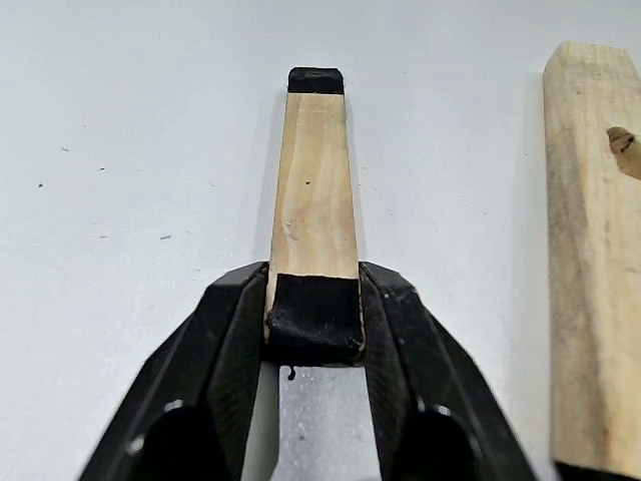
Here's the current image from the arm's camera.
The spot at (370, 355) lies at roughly 8.0 cm from the camera.
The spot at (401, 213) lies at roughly 12.2 cm from the camera.
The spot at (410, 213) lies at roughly 12.2 cm from the camera.
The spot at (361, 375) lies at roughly 9.3 cm from the camera.
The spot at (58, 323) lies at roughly 9.8 cm from the camera.
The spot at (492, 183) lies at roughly 13.1 cm from the camera.
